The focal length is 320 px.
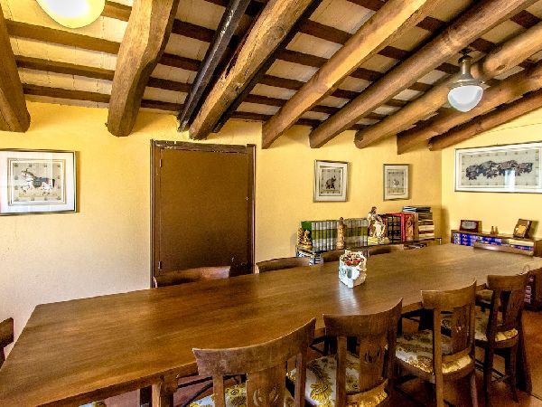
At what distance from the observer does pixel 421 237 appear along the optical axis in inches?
167

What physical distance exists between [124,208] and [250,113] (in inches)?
60.0

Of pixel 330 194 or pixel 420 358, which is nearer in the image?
pixel 420 358

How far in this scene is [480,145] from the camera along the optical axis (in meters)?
4.32

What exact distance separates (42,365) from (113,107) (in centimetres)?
176

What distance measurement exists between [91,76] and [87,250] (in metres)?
1.44

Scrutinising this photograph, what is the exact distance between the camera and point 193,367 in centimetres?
117

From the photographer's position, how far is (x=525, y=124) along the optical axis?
384 centimetres

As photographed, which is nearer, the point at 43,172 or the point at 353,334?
the point at 353,334

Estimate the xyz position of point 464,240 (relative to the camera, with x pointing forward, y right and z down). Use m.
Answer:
(4.27, 2.64, 0.50)

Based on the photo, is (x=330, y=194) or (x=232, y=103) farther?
(x=330, y=194)

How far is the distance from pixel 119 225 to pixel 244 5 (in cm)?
212

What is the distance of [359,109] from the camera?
3042 millimetres

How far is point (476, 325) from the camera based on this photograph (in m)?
2.16

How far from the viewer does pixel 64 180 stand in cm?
266

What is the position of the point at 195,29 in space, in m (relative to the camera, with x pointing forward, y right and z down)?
(2.02, -0.47, -1.10)

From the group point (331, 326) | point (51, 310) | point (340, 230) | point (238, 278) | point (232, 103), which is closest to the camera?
point (331, 326)

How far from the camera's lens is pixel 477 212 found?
441 centimetres

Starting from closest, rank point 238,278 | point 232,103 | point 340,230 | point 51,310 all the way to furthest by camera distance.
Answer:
point 51,310
point 238,278
point 232,103
point 340,230

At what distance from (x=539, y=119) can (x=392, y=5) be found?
3.07 m

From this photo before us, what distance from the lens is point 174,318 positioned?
1553mm

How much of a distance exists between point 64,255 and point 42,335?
60.0 inches

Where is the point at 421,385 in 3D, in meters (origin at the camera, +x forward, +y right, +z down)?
(2.36, 1.13, 1.37)
